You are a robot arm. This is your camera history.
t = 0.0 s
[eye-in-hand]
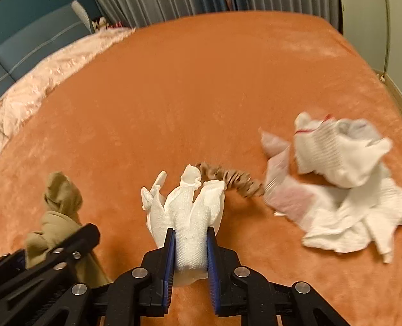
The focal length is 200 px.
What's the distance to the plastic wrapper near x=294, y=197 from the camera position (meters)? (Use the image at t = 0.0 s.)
0.198 meters
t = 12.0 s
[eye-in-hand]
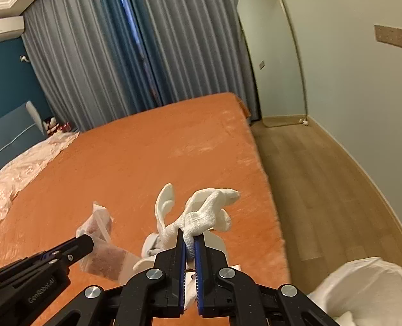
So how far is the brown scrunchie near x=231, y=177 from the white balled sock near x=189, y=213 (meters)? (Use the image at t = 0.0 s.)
0.070 meters
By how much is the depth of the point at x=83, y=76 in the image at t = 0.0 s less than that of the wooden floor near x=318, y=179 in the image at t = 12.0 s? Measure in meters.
0.324 meters
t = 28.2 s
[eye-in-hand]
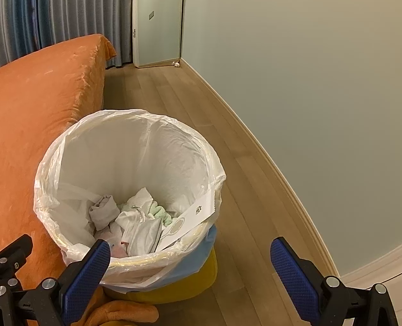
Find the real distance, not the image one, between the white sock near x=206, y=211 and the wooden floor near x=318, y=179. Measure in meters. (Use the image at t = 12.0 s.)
1.267 meters
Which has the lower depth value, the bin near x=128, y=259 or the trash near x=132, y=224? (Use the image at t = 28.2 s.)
the bin
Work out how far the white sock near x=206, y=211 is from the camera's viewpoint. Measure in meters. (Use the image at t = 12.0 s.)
0.131 meters
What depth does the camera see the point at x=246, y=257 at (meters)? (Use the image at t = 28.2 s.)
0.681 meters
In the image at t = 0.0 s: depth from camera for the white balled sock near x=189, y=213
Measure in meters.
0.129 meters
